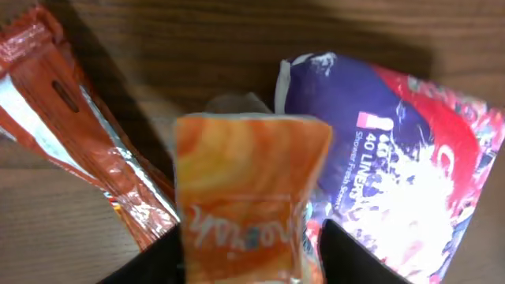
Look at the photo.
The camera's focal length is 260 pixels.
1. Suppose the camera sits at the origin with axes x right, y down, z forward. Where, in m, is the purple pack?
(0.059, 0.007, 0.107)
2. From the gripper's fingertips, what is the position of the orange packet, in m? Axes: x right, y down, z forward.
(-0.001, -0.020, -0.022)
